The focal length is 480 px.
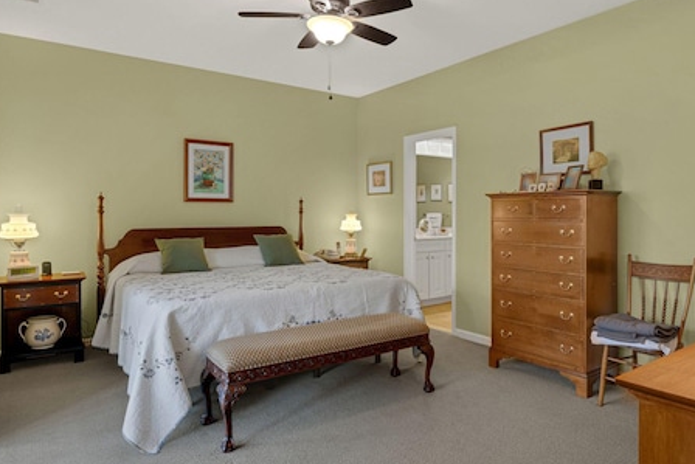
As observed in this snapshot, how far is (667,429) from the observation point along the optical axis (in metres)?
1.15

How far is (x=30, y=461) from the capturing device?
2.75 metres

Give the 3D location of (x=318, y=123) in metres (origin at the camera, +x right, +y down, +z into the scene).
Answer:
(-0.35, -1.42, 6.23)

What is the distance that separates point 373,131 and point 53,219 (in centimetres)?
360

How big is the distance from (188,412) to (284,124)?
382 cm

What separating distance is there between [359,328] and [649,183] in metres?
2.38

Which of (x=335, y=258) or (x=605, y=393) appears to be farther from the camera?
(x=335, y=258)

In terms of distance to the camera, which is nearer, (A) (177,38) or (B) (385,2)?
(B) (385,2)

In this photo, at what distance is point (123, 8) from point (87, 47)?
125 centimetres

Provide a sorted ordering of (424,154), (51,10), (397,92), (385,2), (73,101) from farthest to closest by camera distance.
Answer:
(424,154)
(397,92)
(73,101)
(51,10)
(385,2)

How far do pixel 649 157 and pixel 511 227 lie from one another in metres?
1.14

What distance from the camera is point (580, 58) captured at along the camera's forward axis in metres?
3.70

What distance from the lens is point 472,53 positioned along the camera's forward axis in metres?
4.55

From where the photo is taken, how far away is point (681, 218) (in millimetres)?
3143

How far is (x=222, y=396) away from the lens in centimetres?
277

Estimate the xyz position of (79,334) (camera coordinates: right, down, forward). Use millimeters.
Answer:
(-2309, 883, 4506)

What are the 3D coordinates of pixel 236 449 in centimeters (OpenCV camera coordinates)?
(-59, 119, 278)

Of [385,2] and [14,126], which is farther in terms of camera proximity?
[14,126]

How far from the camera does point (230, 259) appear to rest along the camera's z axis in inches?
198

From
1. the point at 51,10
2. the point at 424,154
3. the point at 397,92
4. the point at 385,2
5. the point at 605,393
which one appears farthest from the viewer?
the point at 424,154

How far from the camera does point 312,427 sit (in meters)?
3.00

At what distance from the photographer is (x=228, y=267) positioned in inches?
193

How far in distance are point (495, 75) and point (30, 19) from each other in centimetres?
405
